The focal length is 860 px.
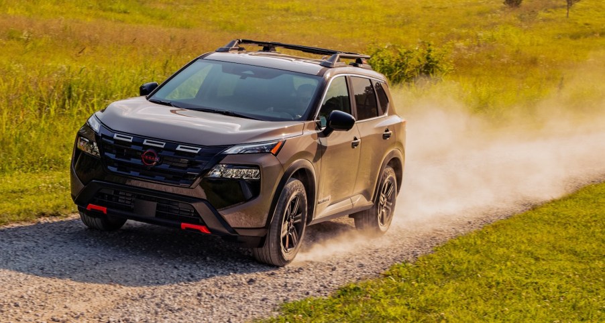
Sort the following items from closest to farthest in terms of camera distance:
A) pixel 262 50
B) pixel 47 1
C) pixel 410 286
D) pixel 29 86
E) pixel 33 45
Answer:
1. pixel 410 286
2. pixel 262 50
3. pixel 29 86
4. pixel 33 45
5. pixel 47 1

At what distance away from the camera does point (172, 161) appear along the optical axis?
6.77 meters

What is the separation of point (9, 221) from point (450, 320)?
14.4 feet

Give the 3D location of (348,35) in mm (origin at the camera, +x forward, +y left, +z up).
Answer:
(46406, -2471, 6799)

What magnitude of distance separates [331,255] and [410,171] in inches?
255

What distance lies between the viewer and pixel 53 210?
8945mm

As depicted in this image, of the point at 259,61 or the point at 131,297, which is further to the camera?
the point at 259,61

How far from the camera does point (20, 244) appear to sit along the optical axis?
742 centimetres

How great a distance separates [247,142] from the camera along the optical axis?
22.6 ft

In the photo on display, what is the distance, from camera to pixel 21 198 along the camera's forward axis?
9398 mm

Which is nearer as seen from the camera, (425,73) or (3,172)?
(3,172)

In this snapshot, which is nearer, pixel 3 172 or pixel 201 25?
pixel 3 172

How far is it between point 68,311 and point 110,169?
1.57 metres

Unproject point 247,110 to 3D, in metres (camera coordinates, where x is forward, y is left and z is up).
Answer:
(7.71, 0.49, 0.45)

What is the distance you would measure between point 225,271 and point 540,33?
4617 cm

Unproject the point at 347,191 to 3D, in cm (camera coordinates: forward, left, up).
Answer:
(852, -45, -30)

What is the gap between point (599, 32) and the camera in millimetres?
52375

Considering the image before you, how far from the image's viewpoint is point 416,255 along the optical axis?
8.69 meters

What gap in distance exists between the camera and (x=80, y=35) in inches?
941

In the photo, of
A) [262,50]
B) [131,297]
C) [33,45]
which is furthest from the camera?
[33,45]

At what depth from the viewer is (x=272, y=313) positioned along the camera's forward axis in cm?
622

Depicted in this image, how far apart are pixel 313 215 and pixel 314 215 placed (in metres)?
0.02

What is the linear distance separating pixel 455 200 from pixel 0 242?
6.98 meters
